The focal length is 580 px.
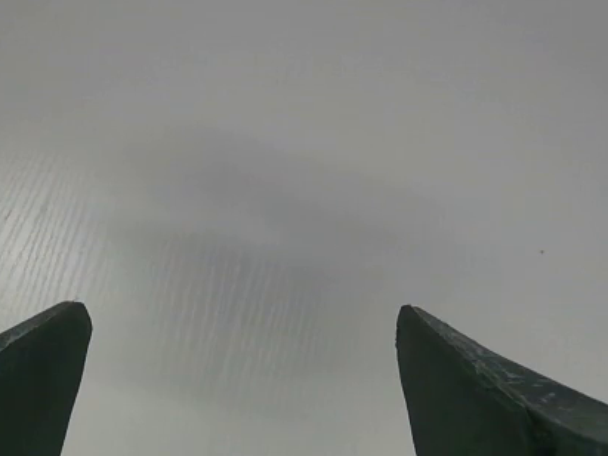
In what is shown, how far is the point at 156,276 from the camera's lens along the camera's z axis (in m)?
0.305

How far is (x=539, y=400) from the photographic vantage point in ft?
0.301

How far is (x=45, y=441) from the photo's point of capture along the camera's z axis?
0.118 metres

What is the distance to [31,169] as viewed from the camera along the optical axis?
0.303 meters

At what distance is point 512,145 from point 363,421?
229mm

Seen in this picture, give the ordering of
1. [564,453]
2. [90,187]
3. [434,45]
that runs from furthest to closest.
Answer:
[434,45]
[90,187]
[564,453]

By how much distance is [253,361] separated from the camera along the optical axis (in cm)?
30.6

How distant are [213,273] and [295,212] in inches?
2.50

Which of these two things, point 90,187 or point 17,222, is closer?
point 17,222

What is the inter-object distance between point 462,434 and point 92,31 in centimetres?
32.8

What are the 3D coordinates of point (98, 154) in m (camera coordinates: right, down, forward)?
(-0.115, -0.041, 0.318)

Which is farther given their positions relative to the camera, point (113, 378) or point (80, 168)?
point (80, 168)

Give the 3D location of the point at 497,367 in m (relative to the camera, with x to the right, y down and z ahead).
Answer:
(0.036, 0.026, 0.108)

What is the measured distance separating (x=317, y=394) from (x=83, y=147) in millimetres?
187

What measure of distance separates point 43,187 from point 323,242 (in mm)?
160

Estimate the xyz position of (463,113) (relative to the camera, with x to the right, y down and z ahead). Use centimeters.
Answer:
(11.2, -8.1, 42.1)

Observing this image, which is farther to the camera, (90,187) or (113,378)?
(90,187)

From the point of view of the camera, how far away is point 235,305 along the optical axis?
314mm

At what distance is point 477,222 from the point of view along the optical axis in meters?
0.389

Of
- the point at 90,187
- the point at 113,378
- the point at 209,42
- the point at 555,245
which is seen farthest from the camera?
the point at 555,245

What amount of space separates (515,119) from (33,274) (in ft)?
1.127

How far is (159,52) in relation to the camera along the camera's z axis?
1.166 feet

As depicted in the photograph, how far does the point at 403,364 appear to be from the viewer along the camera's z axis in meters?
0.141
